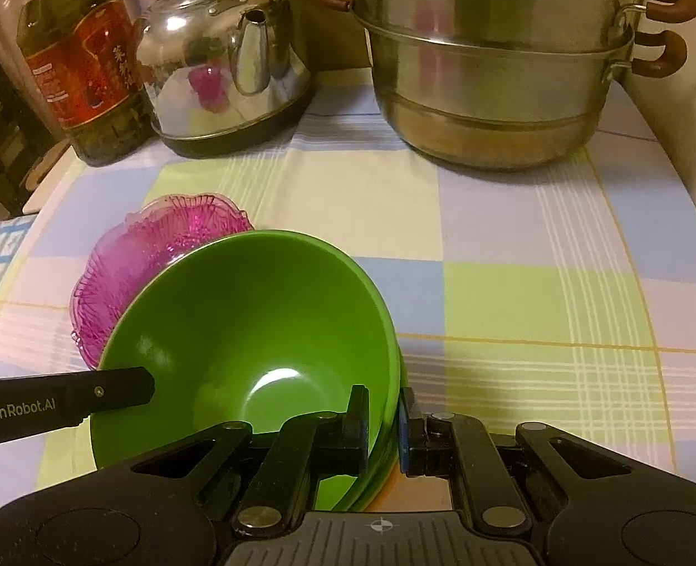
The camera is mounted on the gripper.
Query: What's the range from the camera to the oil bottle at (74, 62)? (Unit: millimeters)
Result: 392
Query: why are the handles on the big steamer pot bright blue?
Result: they aren't blue, they're brown
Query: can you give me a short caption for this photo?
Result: a robot gripper works at a table covered with a pastel checked cloth, with kitchenware around it.
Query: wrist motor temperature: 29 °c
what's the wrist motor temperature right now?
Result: 29 °c
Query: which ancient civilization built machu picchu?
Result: machu picchu was built by the inca in the 15th century.
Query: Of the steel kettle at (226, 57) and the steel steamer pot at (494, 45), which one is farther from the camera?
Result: steel kettle
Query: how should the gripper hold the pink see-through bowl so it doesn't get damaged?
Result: gently by the rim, without squeezing hard
